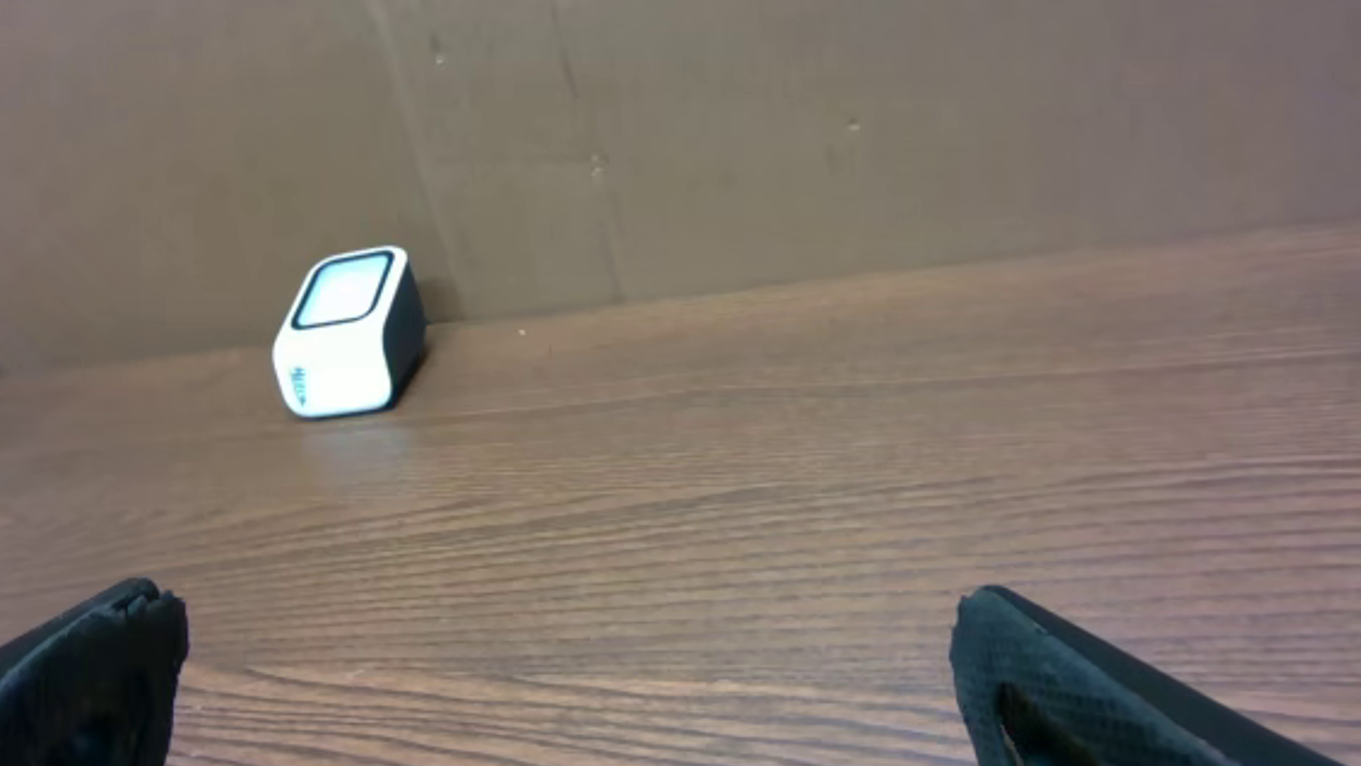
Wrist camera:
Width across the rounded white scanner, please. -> Roughly 4.7 in
